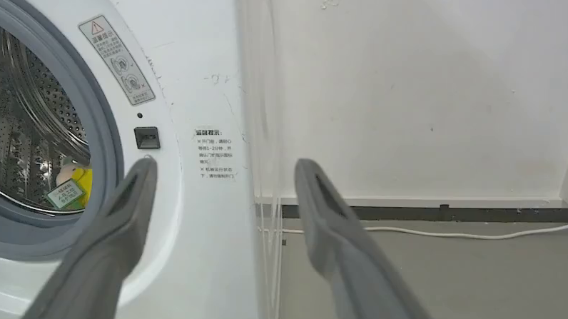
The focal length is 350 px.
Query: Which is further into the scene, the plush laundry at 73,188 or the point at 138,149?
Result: The plush laundry at 73,188 is deeper.
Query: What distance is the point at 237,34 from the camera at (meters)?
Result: Approximately 0.27 meters.
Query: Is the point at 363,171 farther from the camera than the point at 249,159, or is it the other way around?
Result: The point at 363,171 is the more distant one.
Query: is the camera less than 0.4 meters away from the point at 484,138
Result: no
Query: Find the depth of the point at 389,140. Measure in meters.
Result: The camera is 0.84 meters from the point at 389,140.
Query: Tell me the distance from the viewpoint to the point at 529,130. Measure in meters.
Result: The depth is 0.82 meters.
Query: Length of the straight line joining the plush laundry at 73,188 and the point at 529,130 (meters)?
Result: roughly 0.90 meters
